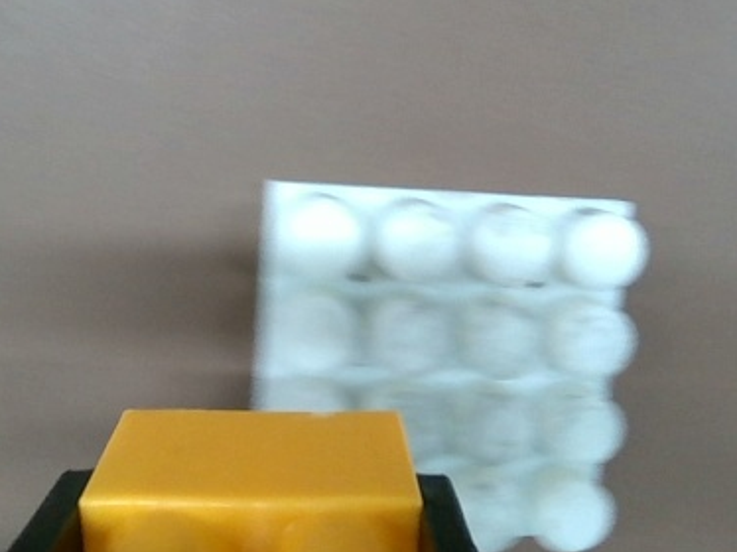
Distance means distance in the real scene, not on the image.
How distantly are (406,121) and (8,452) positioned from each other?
178mm

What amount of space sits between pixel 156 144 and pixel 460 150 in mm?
104

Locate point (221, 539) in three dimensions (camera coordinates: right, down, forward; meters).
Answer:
(-0.027, 0.047, 0.140)

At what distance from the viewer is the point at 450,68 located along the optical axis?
0.857ft

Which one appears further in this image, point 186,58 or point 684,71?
point 684,71

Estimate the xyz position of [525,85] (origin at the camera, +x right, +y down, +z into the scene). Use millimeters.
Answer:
(54, -67, 268)

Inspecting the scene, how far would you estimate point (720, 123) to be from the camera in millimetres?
286

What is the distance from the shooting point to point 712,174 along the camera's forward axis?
290mm

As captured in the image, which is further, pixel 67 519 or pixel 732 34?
pixel 732 34

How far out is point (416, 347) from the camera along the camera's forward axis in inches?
10.44

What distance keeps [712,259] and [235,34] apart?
0.194 metres

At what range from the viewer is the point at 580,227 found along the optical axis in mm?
264

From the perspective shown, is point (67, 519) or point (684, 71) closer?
point (67, 519)

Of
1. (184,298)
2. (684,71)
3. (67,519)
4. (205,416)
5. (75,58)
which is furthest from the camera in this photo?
(684,71)

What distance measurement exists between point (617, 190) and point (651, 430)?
0.312 feet

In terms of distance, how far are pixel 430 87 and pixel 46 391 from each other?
0.550 ft

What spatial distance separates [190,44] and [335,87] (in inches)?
1.99

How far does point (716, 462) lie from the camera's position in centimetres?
31.6

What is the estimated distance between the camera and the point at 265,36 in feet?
0.807

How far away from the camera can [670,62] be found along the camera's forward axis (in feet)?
0.911

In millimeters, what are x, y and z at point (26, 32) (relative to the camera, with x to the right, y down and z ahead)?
(-109, -77, 230)

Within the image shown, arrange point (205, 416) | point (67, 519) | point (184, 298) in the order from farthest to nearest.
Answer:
point (184, 298), point (205, 416), point (67, 519)

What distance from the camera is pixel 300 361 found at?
0.832 feet
